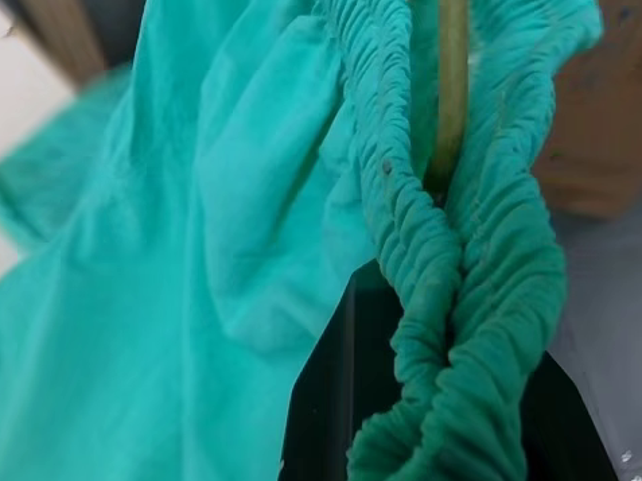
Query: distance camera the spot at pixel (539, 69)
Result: ~7.7 cm.
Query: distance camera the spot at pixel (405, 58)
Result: ~8.5 cm.
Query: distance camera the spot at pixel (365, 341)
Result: ~6.4 cm.
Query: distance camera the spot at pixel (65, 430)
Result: ~19.6 cm.
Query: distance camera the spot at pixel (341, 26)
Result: ~10.9 cm.
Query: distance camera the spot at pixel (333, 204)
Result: ~10.7 cm.
